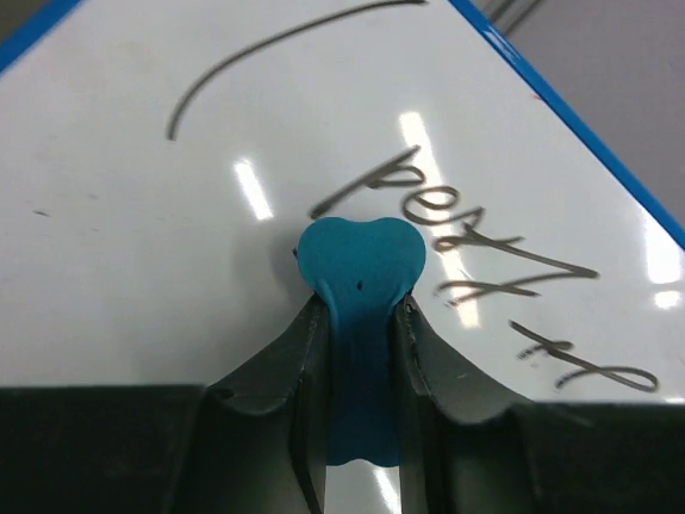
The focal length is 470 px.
Prompt: From the camera's point of view, is the long curved stroke at (282, 38) more than 30 cm away? Return a boolean.
Response: False

Prompt: What's the z-distance of the small teal eraser at (357, 264) from the camera, in centimetres? Just the number.
Response: 13.0

Prompt: Depth of point (156, 369) from the viewer, in centimetres? Just the number.
Response: 14.9

Prompt: Depth estimate for point (35, 172), please. Answer in centimetres. Just the number.
Response: 14.4

